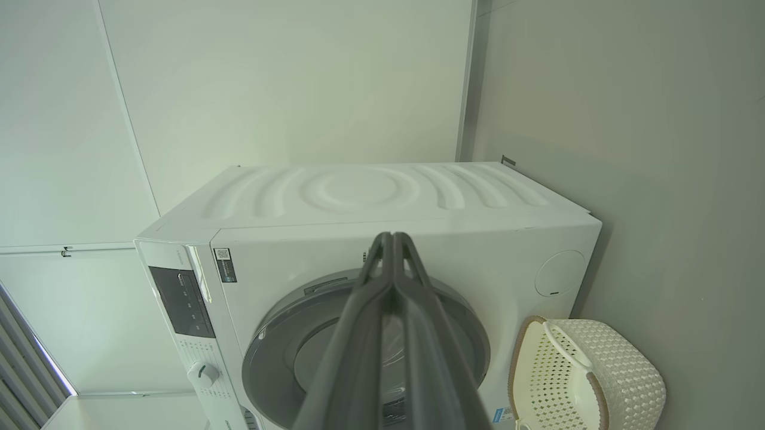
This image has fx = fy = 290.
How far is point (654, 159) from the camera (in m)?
0.45
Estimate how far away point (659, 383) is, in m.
0.43
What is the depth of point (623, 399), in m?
0.43
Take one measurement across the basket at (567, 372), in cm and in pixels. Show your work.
Real span ~ 26.0 cm
Opposite edges: (510, 372), (658, 372)
Span in the image = 658 - 510 = 148 px
